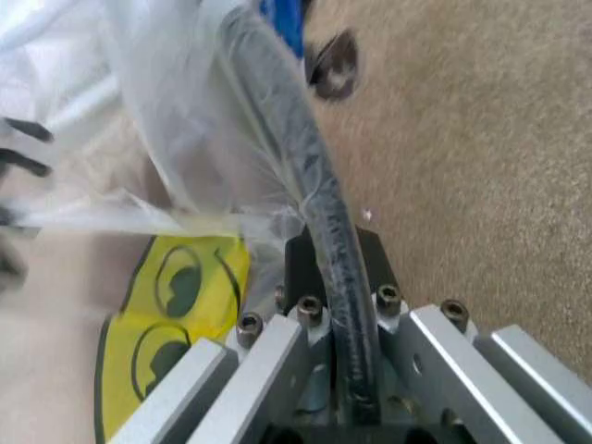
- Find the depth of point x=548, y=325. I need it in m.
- 0.236m
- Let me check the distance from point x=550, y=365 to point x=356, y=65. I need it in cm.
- 33.3cm
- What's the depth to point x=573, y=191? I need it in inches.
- 9.4in
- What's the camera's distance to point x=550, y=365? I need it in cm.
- 6.3cm
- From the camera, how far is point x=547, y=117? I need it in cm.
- 25.6cm
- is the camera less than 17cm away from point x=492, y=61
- Nope
